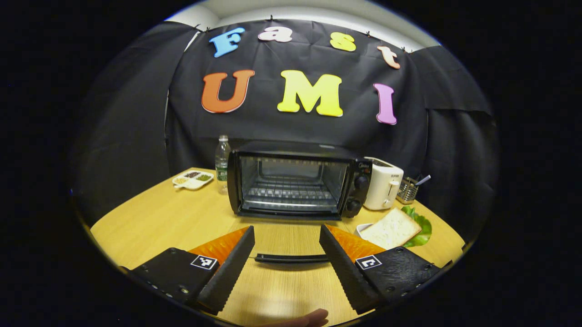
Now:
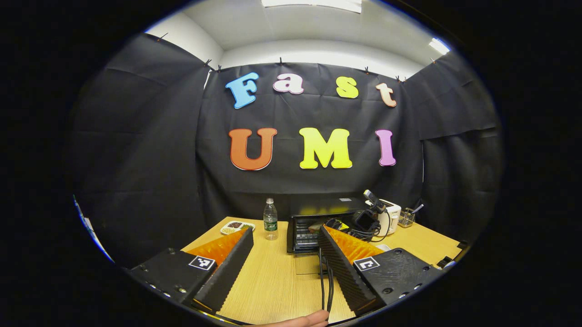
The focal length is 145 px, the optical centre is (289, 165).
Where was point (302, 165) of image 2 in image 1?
[280, 107]
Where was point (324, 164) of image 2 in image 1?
[308, 108]
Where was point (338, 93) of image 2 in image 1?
[332, 44]
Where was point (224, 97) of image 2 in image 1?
[206, 50]
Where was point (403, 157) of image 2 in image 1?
[405, 120]
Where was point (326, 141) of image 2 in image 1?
[312, 84]
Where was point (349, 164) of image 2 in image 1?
[339, 112]
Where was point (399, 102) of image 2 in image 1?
[403, 67]
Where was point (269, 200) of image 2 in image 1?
[223, 137]
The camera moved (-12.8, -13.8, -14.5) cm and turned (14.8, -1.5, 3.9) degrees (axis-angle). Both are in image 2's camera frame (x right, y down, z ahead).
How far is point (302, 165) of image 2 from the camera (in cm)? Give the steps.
Match in image 1: (280, 107)
Lens distortion: too large to triangulate
Estimated depth: about 91.8 cm
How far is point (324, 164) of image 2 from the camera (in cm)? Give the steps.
Match in image 1: (308, 108)
Lens distortion: too large to triangulate
Estimated depth: about 92.3 cm
